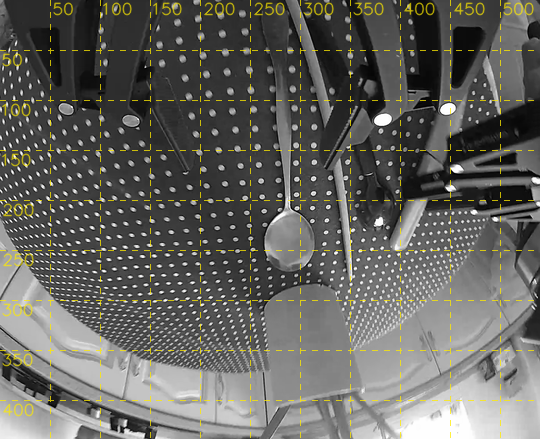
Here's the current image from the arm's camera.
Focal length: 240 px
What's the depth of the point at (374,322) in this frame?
288 millimeters
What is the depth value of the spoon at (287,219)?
165 millimeters
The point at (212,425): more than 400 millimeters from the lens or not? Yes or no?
yes
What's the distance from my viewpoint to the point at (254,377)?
1022 millimeters
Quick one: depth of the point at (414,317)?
917 millimeters
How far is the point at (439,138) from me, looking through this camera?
132 millimeters
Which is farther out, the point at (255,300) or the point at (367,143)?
the point at (255,300)
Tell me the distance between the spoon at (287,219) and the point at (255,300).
101 millimeters
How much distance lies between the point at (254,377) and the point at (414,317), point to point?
844 millimeters
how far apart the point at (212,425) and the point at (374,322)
756 millimeters
